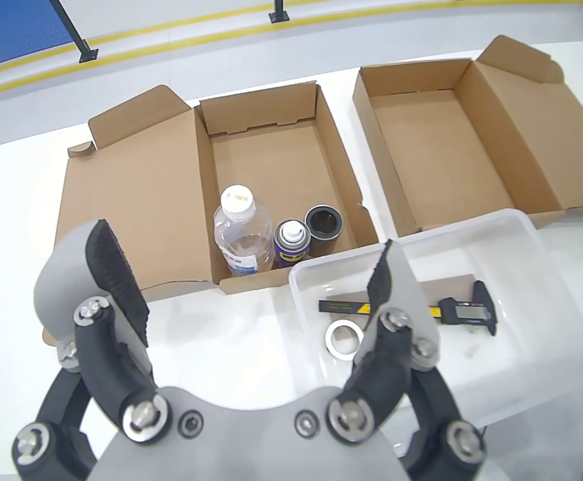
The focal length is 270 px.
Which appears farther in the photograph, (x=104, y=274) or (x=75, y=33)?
(x=75, y=33)

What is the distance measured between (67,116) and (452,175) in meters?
2.16

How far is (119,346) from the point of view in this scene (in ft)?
0.25

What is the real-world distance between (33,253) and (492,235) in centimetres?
70.6

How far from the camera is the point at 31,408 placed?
12.66 inches

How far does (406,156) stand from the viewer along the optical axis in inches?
19.49

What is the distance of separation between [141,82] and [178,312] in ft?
6.42

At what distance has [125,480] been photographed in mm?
48

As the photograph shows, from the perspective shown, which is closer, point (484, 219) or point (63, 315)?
point (63, 315)

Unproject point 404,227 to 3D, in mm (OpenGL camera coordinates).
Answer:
(162, 18, -412)

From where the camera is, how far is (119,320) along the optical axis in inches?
3.30

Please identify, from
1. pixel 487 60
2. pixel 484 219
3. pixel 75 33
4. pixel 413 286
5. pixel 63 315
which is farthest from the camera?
pixel 75 33

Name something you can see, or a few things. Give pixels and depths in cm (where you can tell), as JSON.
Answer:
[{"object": "caliper", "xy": [463, 312], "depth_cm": 38.2}, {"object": "metal ring", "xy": [345, 339]}]

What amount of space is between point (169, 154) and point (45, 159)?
28.9cm

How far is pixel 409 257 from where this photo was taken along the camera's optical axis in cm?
41.7

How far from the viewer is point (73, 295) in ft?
0.26

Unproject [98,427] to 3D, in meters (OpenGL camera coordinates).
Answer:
(-0.250, -0.246, -0.322)

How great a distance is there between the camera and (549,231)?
1.478 feet
